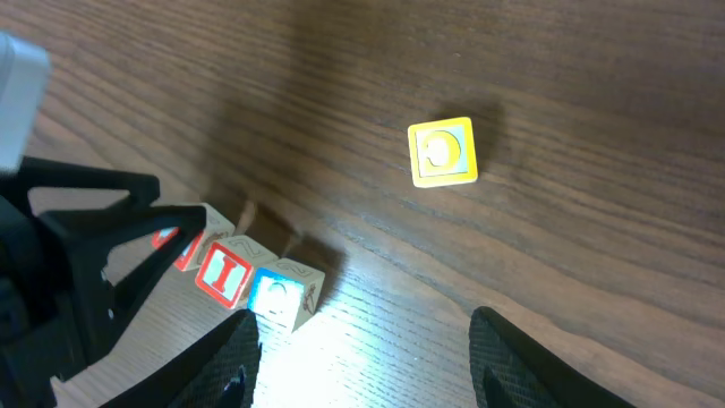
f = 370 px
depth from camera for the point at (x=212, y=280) The point at (x=212, y=280) sits about 20.8 cm away.
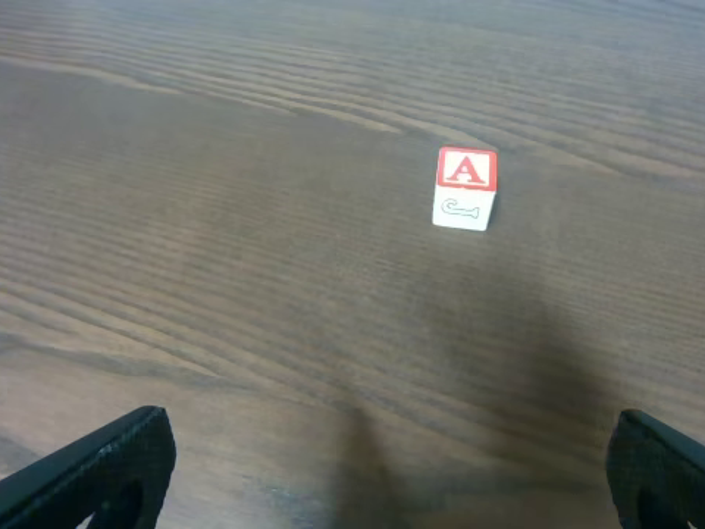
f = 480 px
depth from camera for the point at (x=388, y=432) The point at (x=388, y=432) sits about 19.7 cm away.
